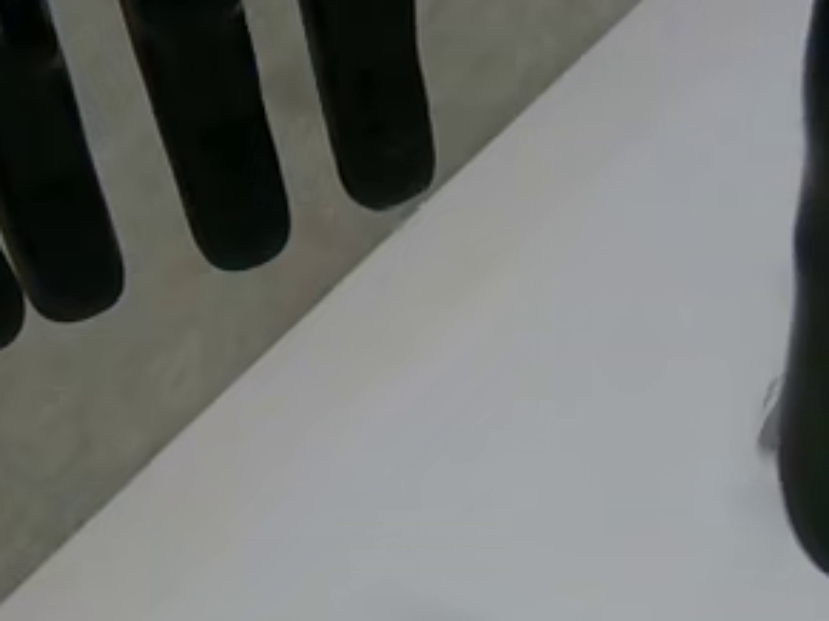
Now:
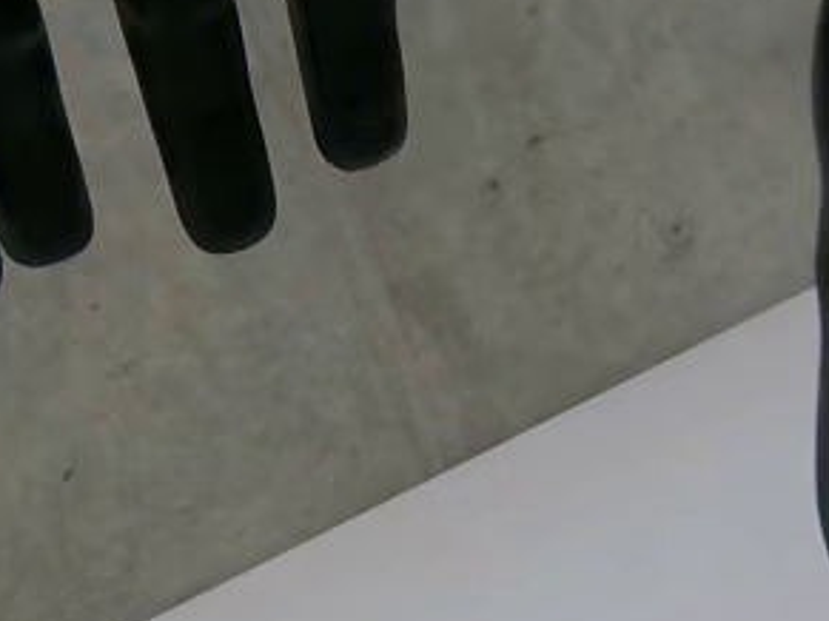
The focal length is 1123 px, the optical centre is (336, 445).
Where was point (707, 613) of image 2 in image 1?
[673, 294]
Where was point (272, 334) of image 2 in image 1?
[145, 167]
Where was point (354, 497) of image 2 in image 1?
[282, 311]
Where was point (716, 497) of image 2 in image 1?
[646, 186]
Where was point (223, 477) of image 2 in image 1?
[143, 330]
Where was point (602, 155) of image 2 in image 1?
out of view
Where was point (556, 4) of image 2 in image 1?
out of view
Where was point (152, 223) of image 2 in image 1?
out of view
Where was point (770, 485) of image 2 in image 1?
[697, 157]
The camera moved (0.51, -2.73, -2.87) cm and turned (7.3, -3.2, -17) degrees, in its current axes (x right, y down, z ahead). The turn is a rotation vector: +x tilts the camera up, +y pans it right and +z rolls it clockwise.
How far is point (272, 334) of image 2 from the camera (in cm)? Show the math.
In image 1: (145, 167)
Lens distortion: small
Without the rotation = (145, 167) rotated by (-7.3, 3.2, 17) degrees = (278, 281)
Parallax in y = 281 - 334 = -53 px
Pixels from centre = 281 - 445 = -164 px
Depth = (focal length × move down - pixels from centre × move ahead) / parallax = (1123 × (-2.73) - (-164) × (-2.87)) / (-53) = (-3065.79 - 470.68) / (-53) = -3536.47 / (-53) = 66.7 cm
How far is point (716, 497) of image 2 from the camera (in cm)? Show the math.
In image 1: (646, 186)
Lens distortion: small
Without the rotation = (646, 186) rotated by (-7.3, 3.2, 17) degrees = (750, 438)
Parallax in y = 438 - 497 = -59 px
Pixels from centre = 438 - 445 = -7 px
Depth = (focal length × move down - pixels from centre × move ahead) / parallax = (1123 × (-2.73) - (-7) × (-2.87)) / (-59) = (-3065.79 - 20.09) / (-59) = -3085.88 / (-59) = 52.3 cm
